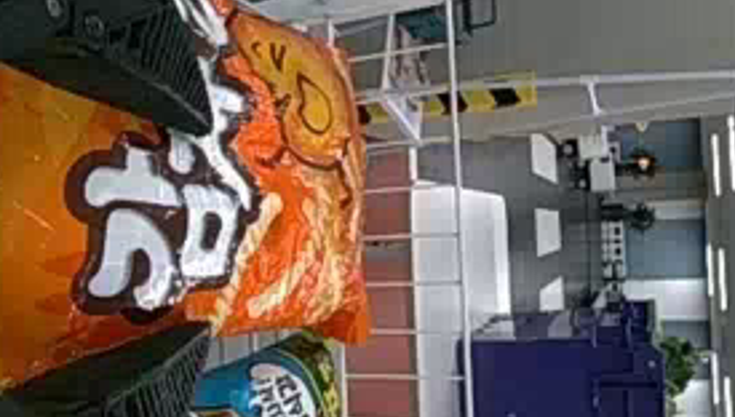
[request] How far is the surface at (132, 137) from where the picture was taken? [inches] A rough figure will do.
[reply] about 7 in
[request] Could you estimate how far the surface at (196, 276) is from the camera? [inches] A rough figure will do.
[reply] about 8 in
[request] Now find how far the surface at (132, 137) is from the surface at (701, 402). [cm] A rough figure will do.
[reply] about 1052 cm
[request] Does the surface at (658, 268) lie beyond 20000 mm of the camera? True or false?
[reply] false
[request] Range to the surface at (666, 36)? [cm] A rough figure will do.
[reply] about 173 cm
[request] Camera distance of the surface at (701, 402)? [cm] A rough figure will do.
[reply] about 865 cm
